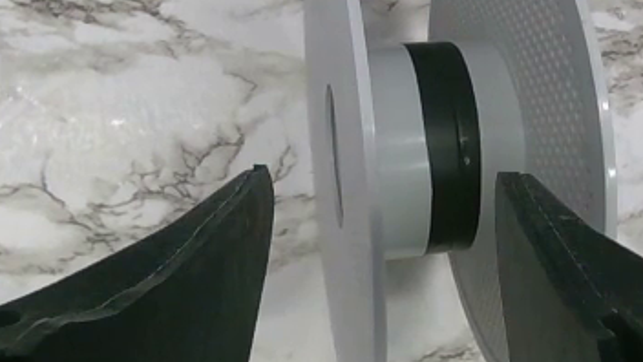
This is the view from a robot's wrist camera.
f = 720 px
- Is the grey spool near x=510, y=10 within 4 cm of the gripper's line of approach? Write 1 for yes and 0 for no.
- 0
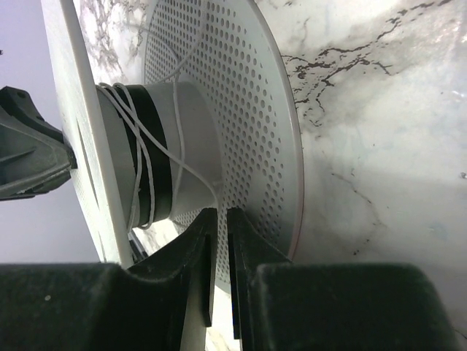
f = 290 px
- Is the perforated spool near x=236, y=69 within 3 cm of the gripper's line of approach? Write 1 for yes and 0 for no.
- 0
